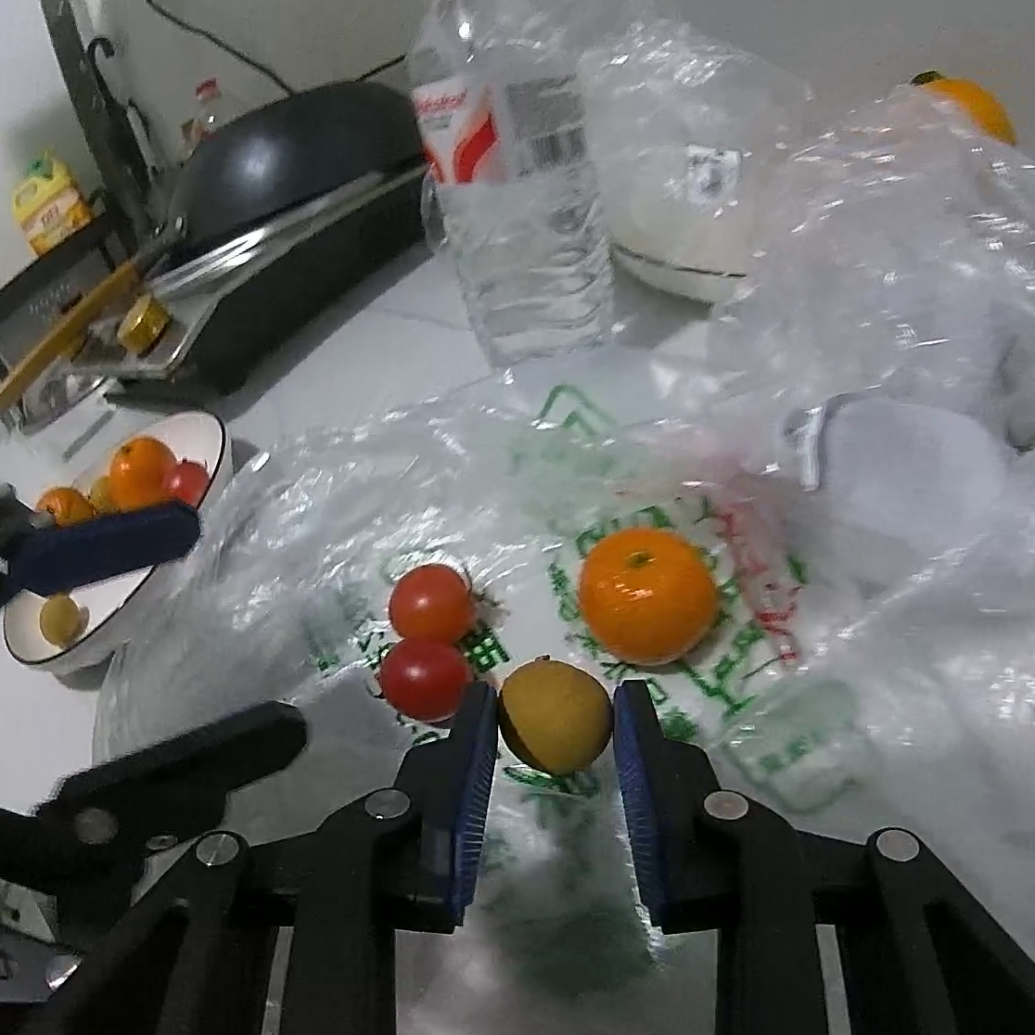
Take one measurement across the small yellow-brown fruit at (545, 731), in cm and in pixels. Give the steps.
Physical span ~ 2.3 cm
Endpoints: (530, 767), (575, 667)
Span in pixels = sqrt((575 - 530)**2 + (767 - 667)**2) = 110 px
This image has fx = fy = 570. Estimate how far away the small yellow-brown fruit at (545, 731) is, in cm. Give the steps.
Distance = focal length * physical span / span in pixels = 570 * 2.3 / 110 = 11.9 cm
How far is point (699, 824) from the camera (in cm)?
7.5
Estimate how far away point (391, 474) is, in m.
0.20
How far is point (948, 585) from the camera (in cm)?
11.9
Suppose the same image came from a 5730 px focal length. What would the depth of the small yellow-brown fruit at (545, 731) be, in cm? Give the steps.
Distance = focal length * physical span / span in pixels = 5730 * 2.3 / 110 = 119.8 cm
